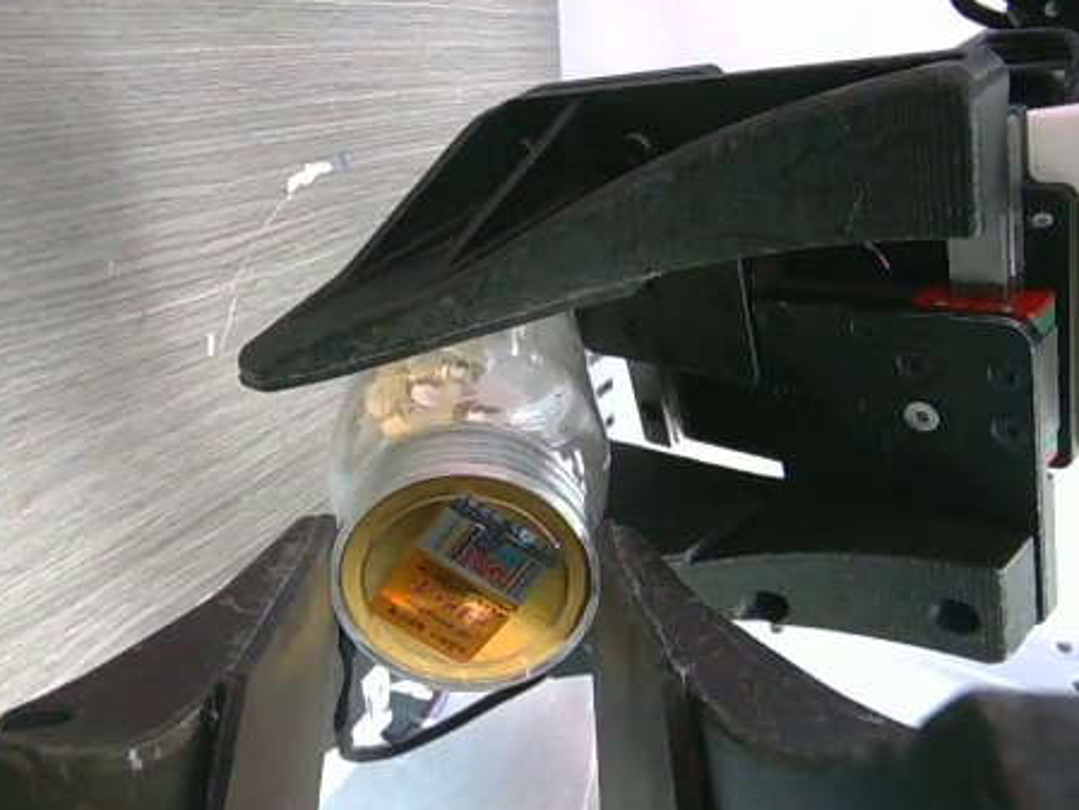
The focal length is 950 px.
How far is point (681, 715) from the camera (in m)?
0.078
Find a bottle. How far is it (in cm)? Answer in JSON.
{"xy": [472, 445], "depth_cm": 13.5}
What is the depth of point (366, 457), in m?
0.150
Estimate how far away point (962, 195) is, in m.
0.123
